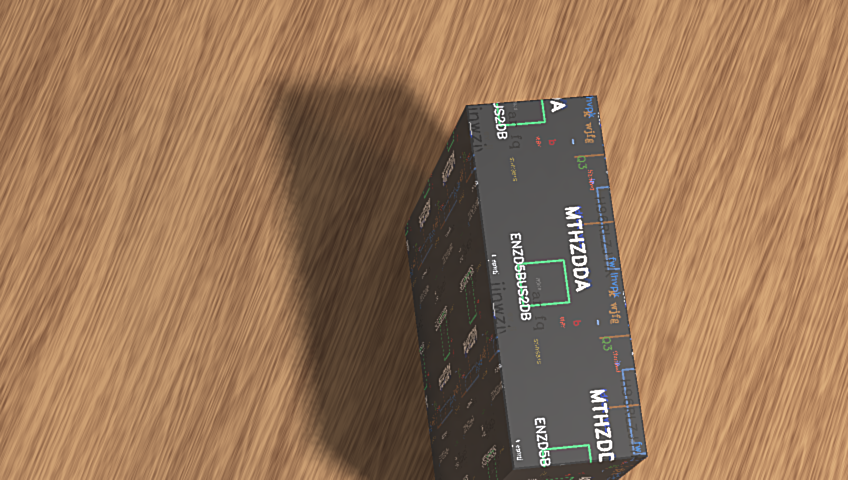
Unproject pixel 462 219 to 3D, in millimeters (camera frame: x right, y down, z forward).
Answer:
(18, -9, 1182)

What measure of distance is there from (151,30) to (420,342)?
0.715 feet

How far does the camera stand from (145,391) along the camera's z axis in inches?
51.81

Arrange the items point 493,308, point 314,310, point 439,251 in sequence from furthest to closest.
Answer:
1. point 314,310
2. point 439,251
3. point 493,308

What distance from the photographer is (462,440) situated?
4.040 ft

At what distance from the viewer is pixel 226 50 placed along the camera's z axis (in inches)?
53.82

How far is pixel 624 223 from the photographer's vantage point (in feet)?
4.504

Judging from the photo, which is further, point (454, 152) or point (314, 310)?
point (314, 310)

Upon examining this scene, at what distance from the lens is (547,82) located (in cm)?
138.7

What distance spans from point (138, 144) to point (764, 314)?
0.341 m

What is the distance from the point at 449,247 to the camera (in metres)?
1.223

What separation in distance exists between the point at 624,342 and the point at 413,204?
0.837ft

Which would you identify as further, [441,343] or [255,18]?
[255,18]

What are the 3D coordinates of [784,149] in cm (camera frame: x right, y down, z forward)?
(19.4, -4.9, 139.5)

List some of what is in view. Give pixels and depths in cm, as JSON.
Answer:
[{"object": "box", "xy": [524, 300], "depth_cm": 112.9}]

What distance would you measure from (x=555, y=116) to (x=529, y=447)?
150mm

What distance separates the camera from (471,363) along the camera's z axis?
119.0 centimetres

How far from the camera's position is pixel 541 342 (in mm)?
1126
